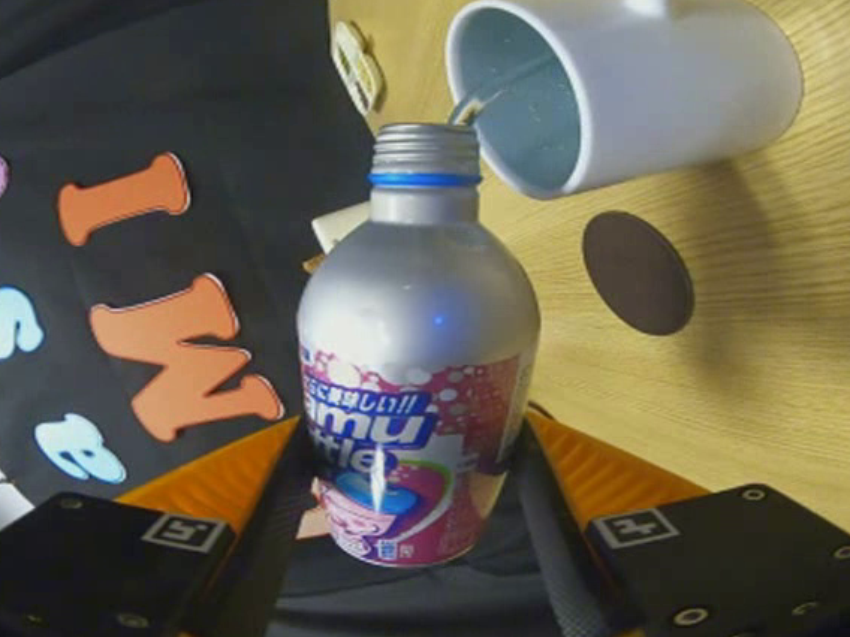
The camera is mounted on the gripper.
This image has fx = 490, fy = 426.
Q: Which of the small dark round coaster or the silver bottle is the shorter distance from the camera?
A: The silver bottle
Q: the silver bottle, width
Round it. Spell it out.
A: Five centimetres
